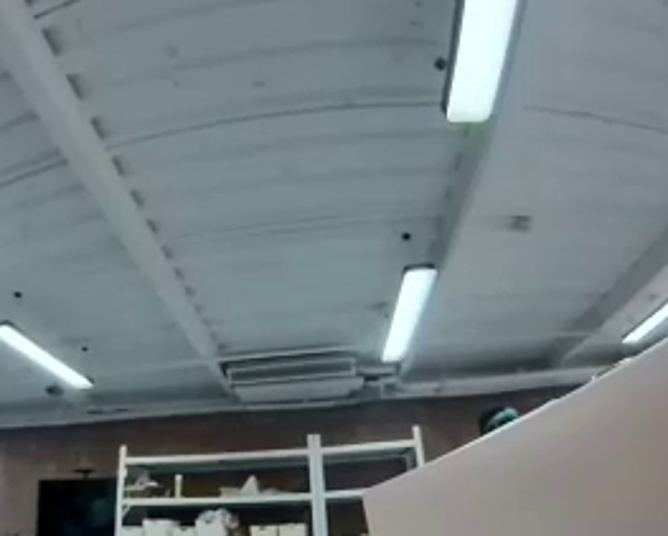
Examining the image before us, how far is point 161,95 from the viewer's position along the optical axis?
5.954ft

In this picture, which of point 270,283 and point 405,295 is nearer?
point 405,295

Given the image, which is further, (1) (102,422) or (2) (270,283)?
(1) (102,422)

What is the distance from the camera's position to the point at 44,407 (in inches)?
160.43

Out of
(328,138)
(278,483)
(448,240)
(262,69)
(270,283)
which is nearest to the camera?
(262,69)

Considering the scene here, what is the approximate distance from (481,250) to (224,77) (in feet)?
7.055

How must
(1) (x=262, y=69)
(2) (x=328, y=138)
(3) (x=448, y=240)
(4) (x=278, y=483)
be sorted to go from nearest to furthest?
1. (1) (x=262, y=69)
2. (2) (x=328, y=138)
3. (3) (x=448, y=240)
4. (4) (x=278, y=483)

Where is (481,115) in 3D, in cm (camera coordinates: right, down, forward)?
(61.4, -65.6, 166.1)

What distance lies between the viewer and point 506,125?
1934mm

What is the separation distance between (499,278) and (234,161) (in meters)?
2.369

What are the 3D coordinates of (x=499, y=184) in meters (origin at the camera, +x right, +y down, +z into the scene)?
(1.053, -0.569, 2.547)

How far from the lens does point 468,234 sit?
9.477 ft

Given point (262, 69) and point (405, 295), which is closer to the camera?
point (262, 69)

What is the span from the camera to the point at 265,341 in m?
3.807

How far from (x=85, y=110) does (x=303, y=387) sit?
10.555ft

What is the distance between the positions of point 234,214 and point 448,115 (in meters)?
1.408

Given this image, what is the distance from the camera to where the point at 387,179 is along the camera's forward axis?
8.080 feet

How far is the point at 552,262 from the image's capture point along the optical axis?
10.634 ft

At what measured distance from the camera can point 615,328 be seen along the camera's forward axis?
4.154m

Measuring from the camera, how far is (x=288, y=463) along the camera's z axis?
11.764ft

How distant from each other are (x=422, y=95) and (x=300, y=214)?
101.9cm

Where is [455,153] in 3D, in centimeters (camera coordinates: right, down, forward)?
(71.4, -68.8, 236.4)

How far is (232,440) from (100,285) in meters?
2.444
